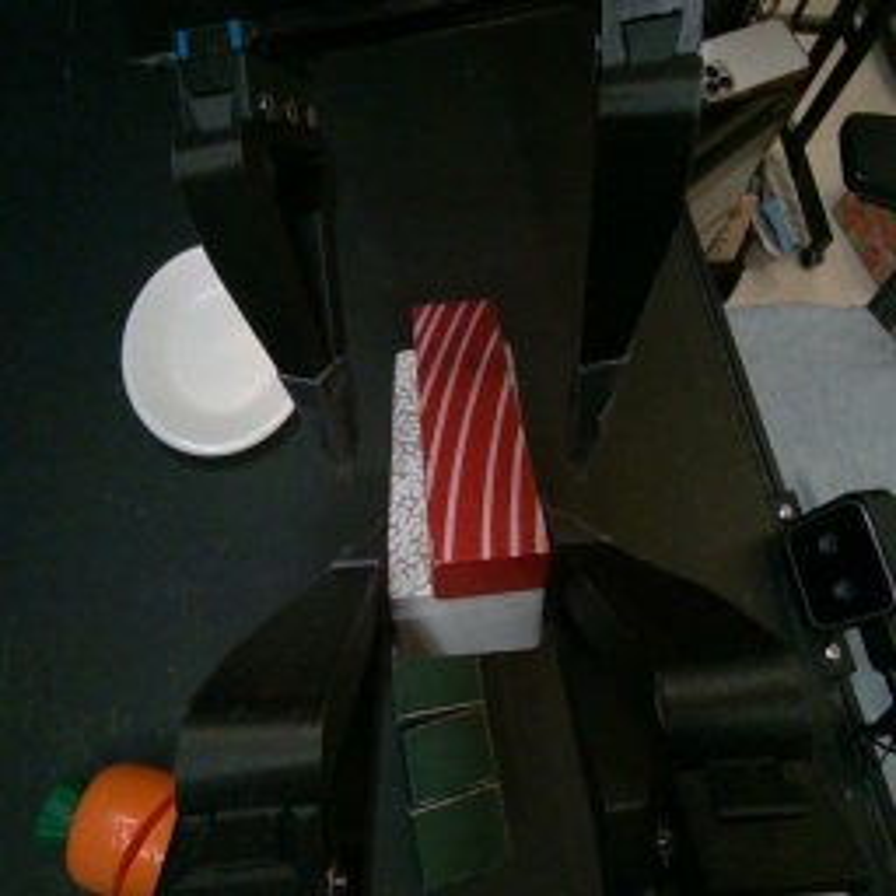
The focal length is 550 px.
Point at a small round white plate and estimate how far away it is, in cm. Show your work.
Pixel: (201, 379)
Endpoints: (144, 289), (243, 450)
Size in the image = √((243 - 144)² + (450 - 289)²) = 189 px
Physical size ≈ 8.9 cm
Depth = focal length · physical size / size in the image = 550 · 8.9 / 189 = 25.9 cm
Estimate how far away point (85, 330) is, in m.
0.278
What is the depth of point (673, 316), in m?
0.326
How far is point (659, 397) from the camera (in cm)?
30.9
